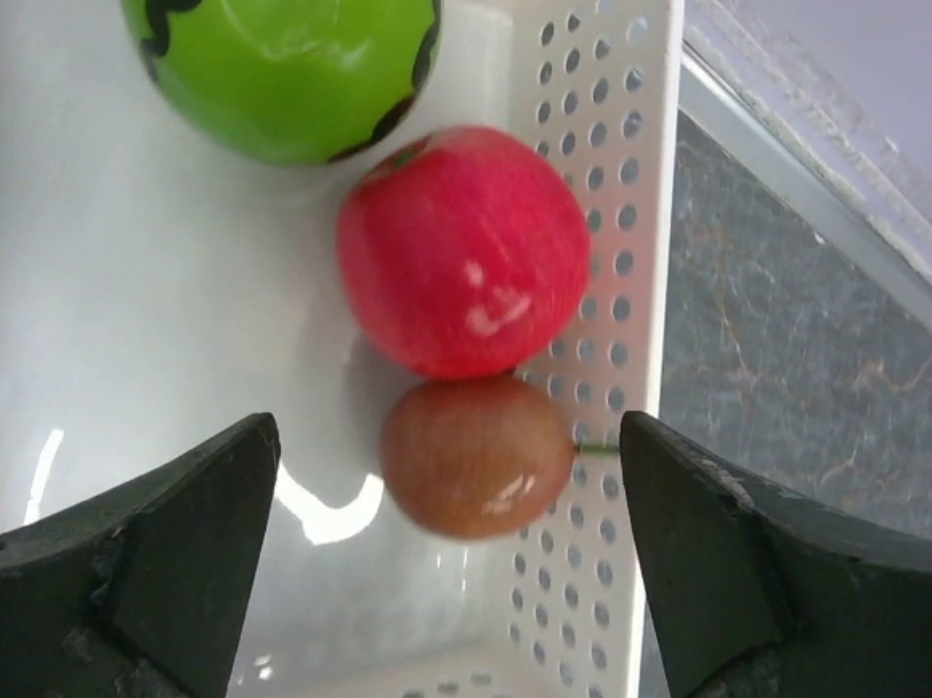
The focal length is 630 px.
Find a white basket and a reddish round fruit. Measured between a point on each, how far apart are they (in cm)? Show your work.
White basket: at (137, 283), depth ≈ 19.8 cm
Reddish round fruit: at (462, 243), depth ≈ 17.3 cm
Gap in the image plane ≈ 10.3 cm
Depth gap = 19.8 − 17.3 = 2.5 cm
Distance = √(gap in the image plane² + depth gap²) = √(10.3² + 2.5²) = 10.6 cm
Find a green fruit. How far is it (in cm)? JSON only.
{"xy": [297, 61], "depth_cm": 14.1}
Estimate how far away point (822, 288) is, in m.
0.37
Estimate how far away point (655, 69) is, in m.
0.19
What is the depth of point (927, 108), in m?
0.31
